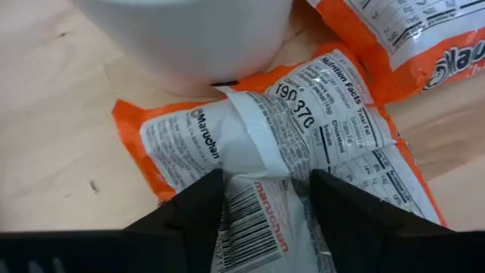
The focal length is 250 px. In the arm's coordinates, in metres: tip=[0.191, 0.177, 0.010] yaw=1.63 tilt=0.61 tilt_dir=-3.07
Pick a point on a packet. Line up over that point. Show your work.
Packet: pixel (303, 136)
Going straight down, the gripper lands at: (267, 181)
Gap right in the picture ≈ 0.014 m
Gap up in the picture ≈ 0.017 m
Picture right, in the arm's axes = (cos(yaw), sin(yaw)) = (cos(1.63), sin(1.63)) = (-0.059, 0.998)
Picture up, in the arm's axes = (-sin(yaw), cos(yaw)) = (-0.998, -0.059)
Move = gap right × picture right + gap up × picture up = 0.014 × (-0.059, 0.998) + 0.017 × (-0.998, -0.059) = (-0.018, 0.013) m
Goal = tip + move = (0.191, 0.177) + (-0.018, 0.013) = (0.173, 0.190) m
Length of the move = √((-0.018)² + 0.013²) = 0.022 m
Lined up before the move (within 0.02 m)? 0.022 ≥ 0.02, so no
